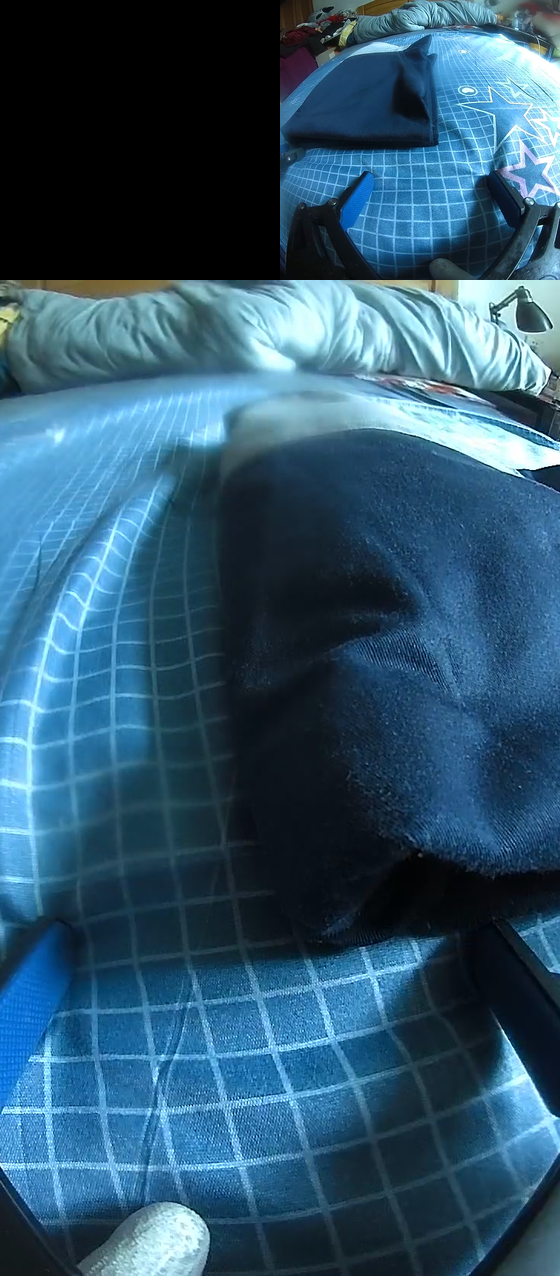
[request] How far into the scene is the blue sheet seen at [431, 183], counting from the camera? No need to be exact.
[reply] Its depth is about 10 cm.
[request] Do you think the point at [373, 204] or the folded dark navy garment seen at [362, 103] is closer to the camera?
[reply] The point at [373, 204] is in front.
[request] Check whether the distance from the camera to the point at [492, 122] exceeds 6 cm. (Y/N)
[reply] Y
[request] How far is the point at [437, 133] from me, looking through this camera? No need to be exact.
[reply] I'd say 12 cm.
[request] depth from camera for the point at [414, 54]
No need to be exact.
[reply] About 17 cm from the camera.
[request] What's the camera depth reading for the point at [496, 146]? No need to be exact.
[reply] 11 cm or so.
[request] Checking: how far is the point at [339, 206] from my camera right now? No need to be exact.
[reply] Looks like 6 cm.
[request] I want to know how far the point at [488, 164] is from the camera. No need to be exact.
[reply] Around 10 cm.
